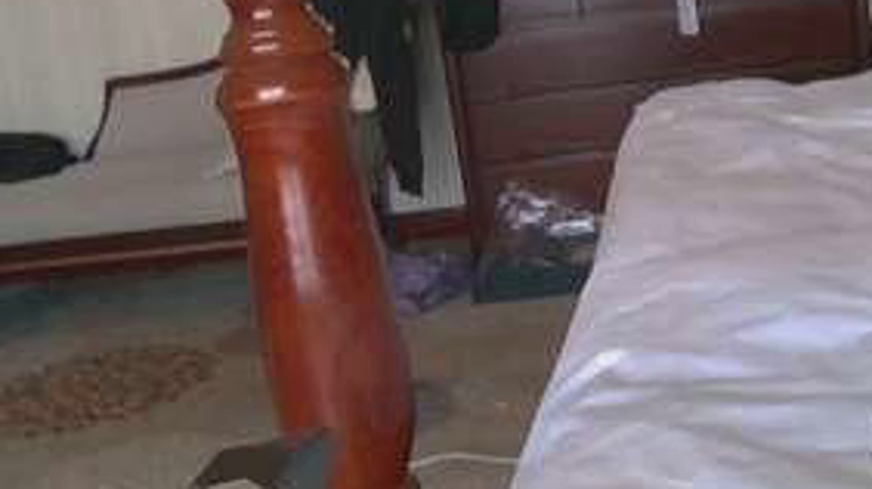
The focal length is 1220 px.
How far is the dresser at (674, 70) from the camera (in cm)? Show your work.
Physical size ≈ 114.5 cm
Edges: (454, 101), (871, 44)
Size in the image = √((871 − 454)² + (101 − 44)²) = 421 px
Depth = focal length × physical size ÷ size in the image = 1220 × 114.5 ÷ 421 = 331.8 cm
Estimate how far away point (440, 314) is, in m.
3.13
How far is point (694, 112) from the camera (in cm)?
168.3
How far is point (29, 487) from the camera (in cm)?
235.5
